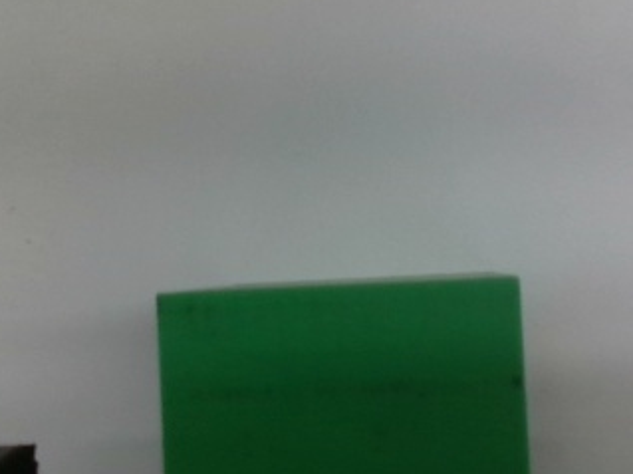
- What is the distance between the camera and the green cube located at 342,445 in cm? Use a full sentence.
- The camera is separated from the green cube located at 342,445 by 11.5 centimetres.
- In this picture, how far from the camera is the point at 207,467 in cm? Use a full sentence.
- The camera is separated from the point at 207,467 by 11.5 centimetres.
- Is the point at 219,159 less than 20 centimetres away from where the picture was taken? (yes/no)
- yes
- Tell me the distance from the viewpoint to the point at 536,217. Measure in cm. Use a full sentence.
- The camera sees the point at 536,217 at a depth of 16.0 centimetres.
